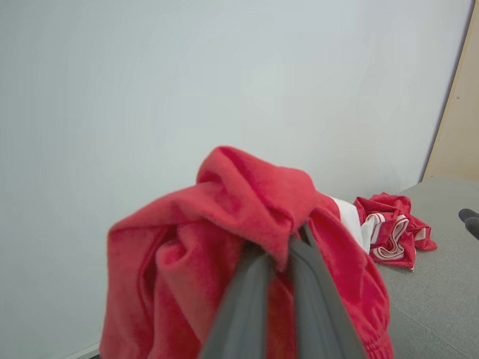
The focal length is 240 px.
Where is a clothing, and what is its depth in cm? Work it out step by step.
Location: (396, 232)
Endpoints: (381, 193), (409, 268)
Span in the image = sqrt((409 - 381)^2 + (268 - 193)^2) = 80 px
Physical span ≈ 17.5 cm
Distance = focal length * physical span / span in the image = 240 * 17.5 / 80 = 52.5 cm
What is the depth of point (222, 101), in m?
0.575
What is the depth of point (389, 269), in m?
0.501
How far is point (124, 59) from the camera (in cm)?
42.9
